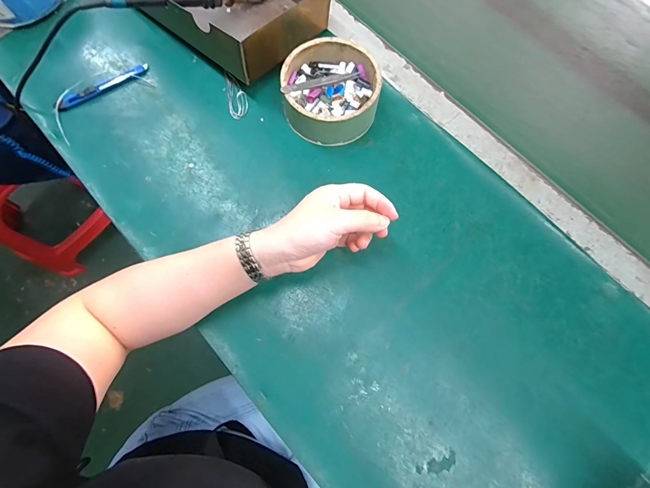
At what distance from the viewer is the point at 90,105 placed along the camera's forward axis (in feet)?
1.50

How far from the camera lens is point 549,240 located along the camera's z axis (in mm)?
411

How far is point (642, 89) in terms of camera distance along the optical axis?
0.49 m

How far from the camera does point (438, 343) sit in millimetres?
378

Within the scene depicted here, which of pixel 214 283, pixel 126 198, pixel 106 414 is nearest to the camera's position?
pixel 214 283

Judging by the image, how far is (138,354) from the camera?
106.5 centimetres

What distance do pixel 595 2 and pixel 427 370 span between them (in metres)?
0.59

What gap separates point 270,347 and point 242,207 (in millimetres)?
171

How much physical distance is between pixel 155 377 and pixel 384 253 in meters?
0.98

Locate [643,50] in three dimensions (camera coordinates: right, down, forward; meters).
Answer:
(0.476, -0.290, 0.509)

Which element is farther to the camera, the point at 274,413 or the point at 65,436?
the point at 274,413

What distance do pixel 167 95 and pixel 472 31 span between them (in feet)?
1.50

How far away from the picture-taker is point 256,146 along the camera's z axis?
1.467 ft

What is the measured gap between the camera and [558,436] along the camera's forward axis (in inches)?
13.95

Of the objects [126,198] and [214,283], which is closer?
[214,283]

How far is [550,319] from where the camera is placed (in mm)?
387

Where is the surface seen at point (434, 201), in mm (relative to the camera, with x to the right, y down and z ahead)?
(136, -53, 424)

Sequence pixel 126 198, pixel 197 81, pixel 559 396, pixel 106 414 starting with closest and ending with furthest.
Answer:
pixel 559 396
pixel 126 198
pixel 197 81
pixel 106 414

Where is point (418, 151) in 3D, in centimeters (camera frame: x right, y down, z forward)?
(12.1, -12.1, 44.3)

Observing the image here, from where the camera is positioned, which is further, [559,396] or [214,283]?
[559,396]

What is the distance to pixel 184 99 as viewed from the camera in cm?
46.5

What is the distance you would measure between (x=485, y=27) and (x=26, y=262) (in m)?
1.48

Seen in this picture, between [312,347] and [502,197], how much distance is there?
294 mm
